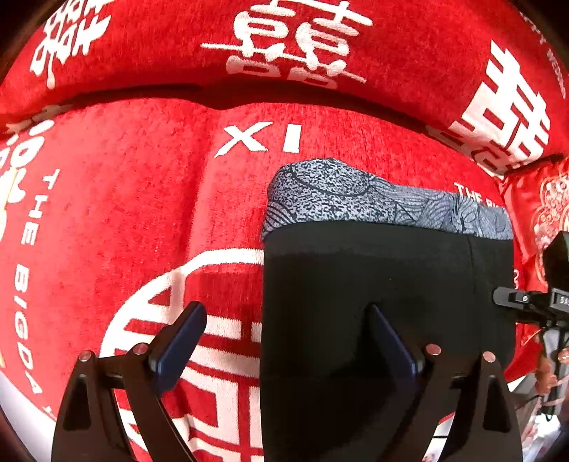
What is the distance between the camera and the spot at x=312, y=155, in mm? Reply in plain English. Depth: 226 mm.
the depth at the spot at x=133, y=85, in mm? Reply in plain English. It's 193 mm away.
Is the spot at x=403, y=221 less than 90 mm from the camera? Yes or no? no
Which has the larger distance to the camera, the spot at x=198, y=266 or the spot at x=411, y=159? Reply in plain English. The spot at x=411, y=159 is further.
